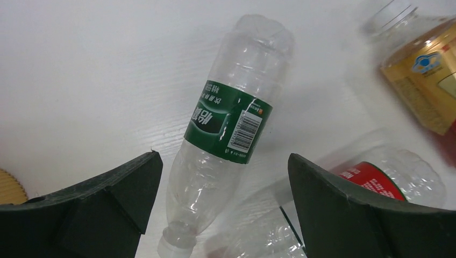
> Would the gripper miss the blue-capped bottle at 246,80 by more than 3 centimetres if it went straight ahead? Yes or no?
No
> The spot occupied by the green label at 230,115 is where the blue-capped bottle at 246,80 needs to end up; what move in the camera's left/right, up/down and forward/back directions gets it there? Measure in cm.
1.2 centimetres left / 2.8 centimetres down / 0.0 centimetres back
